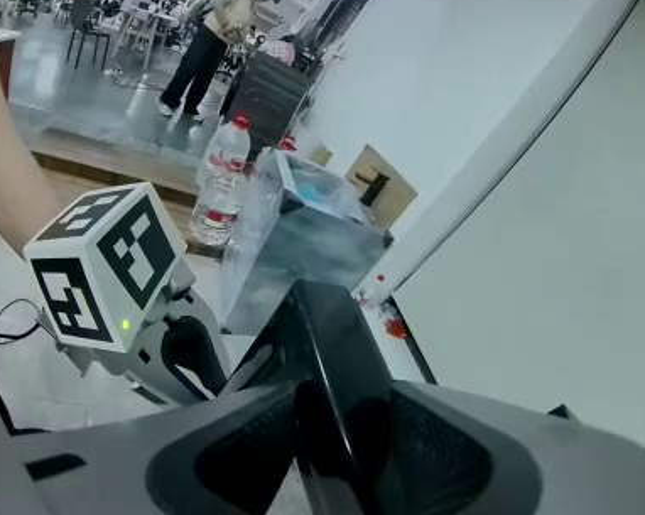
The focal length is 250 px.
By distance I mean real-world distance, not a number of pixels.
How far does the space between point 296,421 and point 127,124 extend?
2.612 metres

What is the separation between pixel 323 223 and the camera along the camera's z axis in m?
0.915

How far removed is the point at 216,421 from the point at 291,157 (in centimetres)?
123.3

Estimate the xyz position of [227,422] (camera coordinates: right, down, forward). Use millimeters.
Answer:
(-29, 48, 65)

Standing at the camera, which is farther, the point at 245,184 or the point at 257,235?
the point at 245,184

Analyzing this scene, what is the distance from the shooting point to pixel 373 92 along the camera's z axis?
156.9cm

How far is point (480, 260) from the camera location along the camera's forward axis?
0.966 m

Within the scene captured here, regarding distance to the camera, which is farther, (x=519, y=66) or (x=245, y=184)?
(x=245, y=184)

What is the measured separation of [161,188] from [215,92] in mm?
2575

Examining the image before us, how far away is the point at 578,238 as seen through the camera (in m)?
0.644

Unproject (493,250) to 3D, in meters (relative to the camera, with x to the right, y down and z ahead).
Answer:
(0.703, -0.030, 0.921)

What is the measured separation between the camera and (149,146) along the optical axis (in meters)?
1.674

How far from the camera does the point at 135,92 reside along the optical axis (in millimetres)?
2195

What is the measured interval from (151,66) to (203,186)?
3353 mm

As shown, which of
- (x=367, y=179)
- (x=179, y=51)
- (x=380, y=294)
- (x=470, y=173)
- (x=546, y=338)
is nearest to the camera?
(x=546, y=338)

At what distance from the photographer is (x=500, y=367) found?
31.14 inches

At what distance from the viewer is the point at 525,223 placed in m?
0.823

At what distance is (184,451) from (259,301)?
3.668 ft

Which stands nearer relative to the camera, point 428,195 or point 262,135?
point 428,195

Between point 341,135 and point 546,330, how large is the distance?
1.726 meters

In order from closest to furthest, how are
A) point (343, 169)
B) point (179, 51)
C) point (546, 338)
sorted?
point (546, 338) → point (343, 169) → point (179, 51)

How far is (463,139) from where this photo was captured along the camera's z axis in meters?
0.907

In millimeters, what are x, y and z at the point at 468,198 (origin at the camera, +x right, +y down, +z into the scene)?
(634, -263, 1001)
